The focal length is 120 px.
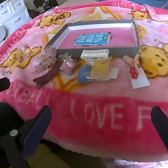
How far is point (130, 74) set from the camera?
277 millimetres

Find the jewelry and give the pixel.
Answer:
(91,66)

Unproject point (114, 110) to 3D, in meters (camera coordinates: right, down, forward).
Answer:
(0.059, 0.055, 0.237)

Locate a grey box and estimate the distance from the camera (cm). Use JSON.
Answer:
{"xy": [122, 51], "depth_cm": 31.8}

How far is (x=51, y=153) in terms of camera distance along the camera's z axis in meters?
0.266

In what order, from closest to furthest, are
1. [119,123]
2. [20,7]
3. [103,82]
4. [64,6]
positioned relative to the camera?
[119,123] < [103,82] < [64,6] < [20,7]

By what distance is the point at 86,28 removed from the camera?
0.516 m

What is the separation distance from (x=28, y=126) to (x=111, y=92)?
208 mm

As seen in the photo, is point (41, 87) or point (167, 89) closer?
point (167, 89)

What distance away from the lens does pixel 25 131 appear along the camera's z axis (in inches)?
2.96

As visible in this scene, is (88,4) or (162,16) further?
(88,4)

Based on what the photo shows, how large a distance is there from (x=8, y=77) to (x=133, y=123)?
444 millimetres

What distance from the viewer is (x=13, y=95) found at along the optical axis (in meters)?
0.316

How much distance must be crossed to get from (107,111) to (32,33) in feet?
2.059

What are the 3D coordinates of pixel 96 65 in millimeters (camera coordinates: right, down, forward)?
(30, -45, 295)

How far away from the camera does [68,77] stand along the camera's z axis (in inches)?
12.77

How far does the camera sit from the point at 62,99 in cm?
28.8

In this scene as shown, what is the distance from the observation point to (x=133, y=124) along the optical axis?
0.210 m

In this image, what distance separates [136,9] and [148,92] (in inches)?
21.54
